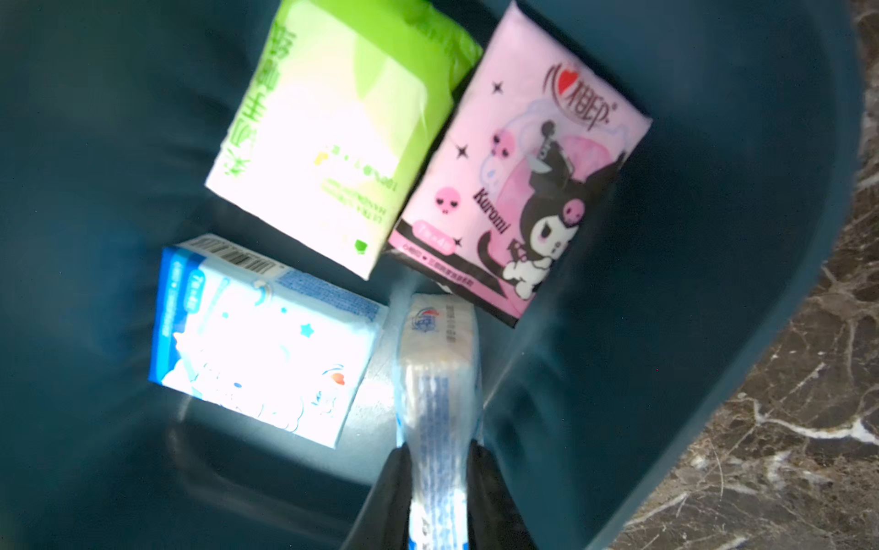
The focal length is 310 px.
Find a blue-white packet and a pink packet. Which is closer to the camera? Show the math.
Blue-white packet: at (263, 338), depth ≈ 10.5 cm
Pink packet: at (545, 132), depth ≈ 8.5 cm
Compare the depths: 8.5 < 10.5
Closer to the camera: pink packet
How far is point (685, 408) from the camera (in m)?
0.080
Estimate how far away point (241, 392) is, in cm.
11.0
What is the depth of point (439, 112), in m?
0.083
